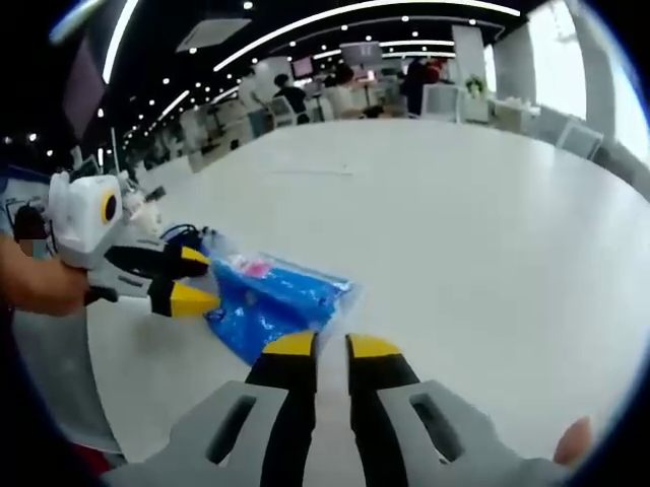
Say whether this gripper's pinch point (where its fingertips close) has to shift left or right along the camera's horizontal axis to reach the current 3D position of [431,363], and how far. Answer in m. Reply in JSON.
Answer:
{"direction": "right", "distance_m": 0.063}

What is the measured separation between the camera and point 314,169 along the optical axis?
44.6 centimetres

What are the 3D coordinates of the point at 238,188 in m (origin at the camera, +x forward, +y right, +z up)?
(0.469, -0.214, 0.123)

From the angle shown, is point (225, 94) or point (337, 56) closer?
point (337, 56)

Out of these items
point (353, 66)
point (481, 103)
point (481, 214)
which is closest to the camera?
point (481, 214)

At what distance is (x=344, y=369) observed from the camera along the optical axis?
0.449ft

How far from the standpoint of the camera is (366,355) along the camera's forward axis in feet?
0.269

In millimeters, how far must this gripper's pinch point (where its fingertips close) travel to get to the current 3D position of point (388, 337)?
47

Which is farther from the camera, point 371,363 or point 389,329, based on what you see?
point 389,329

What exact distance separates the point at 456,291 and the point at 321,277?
0.130 meters

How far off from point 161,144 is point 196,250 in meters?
5.737

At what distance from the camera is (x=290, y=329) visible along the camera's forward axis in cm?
15.2

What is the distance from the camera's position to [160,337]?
0.582 ft

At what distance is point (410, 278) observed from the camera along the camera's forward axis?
188 mm

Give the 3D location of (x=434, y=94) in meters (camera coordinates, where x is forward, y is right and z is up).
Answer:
(1.508, 0.991, 1.366)

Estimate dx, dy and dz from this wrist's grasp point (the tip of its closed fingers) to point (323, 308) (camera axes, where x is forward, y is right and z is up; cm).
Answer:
(1.3, -1.5, 0.9)

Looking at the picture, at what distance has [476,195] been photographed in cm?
26.7

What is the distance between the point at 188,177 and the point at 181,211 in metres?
1.790

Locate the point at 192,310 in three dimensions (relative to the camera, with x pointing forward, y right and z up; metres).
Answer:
(0.154, -0.119, -0.062)

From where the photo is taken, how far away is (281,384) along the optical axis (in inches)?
2.50

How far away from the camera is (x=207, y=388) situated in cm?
13.2

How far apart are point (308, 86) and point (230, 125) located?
251.0 centimetres

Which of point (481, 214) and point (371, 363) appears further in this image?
point (481, 214)

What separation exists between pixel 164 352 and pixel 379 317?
232 millimetres

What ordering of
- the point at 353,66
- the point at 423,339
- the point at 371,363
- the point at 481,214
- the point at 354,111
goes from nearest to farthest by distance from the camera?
1. the point at 371,363
2. the point at 423,339
3. the point at 481,214
4. the point at 354,111
5. the point at 353,66

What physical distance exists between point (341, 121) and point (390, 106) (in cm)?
188.6

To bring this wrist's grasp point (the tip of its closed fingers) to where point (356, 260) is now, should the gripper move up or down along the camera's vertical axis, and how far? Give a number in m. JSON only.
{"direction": "up", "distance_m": 0.034}
